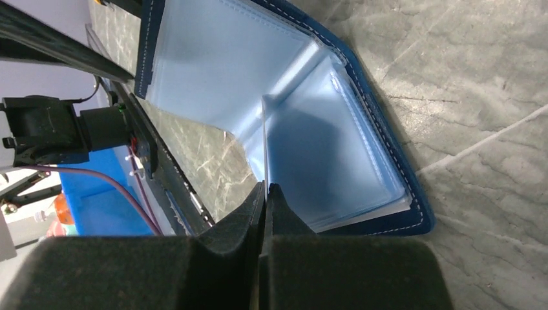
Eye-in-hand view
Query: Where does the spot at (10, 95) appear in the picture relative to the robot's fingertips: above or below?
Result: above
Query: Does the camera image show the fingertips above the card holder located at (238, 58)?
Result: no
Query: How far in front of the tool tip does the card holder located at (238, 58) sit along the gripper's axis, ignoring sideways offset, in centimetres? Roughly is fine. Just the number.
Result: 4
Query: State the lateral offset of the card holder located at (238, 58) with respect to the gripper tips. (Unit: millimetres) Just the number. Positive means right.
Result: -14
